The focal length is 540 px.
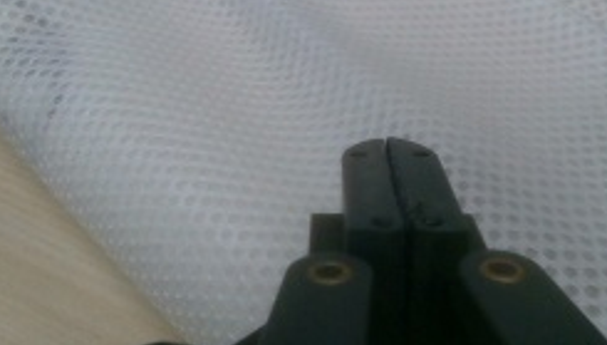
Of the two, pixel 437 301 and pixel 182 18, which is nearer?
pixel 437 301

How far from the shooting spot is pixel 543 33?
0.517ft

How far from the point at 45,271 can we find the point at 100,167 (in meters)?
0.041

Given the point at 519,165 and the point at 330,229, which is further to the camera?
the point at 519,165

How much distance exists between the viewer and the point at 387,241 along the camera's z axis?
0.078 meters

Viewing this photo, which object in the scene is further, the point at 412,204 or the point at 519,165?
the point at 519,165

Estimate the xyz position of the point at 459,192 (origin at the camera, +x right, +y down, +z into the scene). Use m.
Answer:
(0.037, 0.005, 0.127)

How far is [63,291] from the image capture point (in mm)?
158

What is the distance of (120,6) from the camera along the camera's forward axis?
0.572 ft

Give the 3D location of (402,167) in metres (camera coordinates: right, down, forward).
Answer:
(0.017, -0.001, 0.093)

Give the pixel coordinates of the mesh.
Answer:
(308, 35)

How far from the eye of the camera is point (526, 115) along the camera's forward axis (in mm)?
148

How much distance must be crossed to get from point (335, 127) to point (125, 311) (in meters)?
0.078

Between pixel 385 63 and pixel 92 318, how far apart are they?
0.364 ft

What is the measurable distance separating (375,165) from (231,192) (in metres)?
0.048

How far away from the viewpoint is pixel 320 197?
5.16 inches

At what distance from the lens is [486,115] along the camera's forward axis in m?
0.150

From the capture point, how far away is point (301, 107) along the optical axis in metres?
0.154
